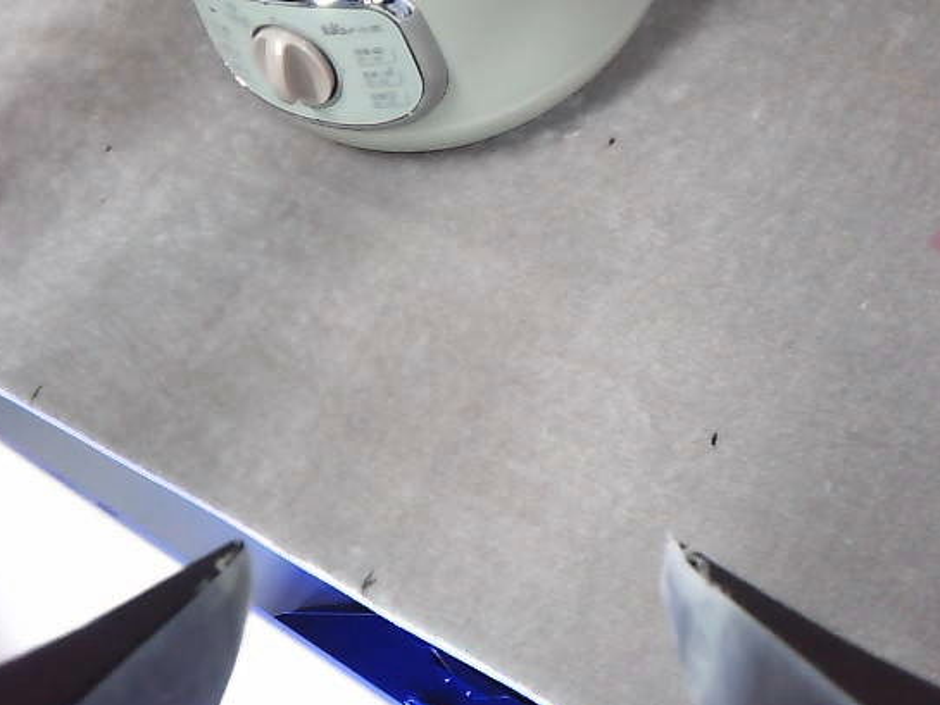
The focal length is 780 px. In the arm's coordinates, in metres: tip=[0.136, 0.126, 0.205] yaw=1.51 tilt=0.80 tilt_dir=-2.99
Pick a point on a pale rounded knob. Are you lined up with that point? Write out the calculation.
Pale rounded knob: at (294, 64)
Where the gripper would land if lowered straight down: (567, 669)
Gap right in the picture ≈ -0.098 m
Gap up in the picture ≈ 0.235 m
Picture right, in the arm's axes = (cos(yaw), sin(yaw)) = (cos(1.51), sin(1.51)) = (0.061, 0.998)
Picture up, in the arm's axes = (-sin(yaw), cos(yaw)) = (-0.998, 0.061)
Move = gap right × picture right + gap up × picture up = -0.098 × (0.061, 0.998) + 0.235 × (-0.998, 0.061) = (-0.241, -0.083) m
Target = tip + move = (0.136, 0.126) + (-0.241, -0.083) = (-0.105, 0.043) m
Distance to move = √((-0.241)² + (-0.083)²) = 0.255 m
Lined up (within 0.02 m)? 0.255 ≥ 0.02, so no
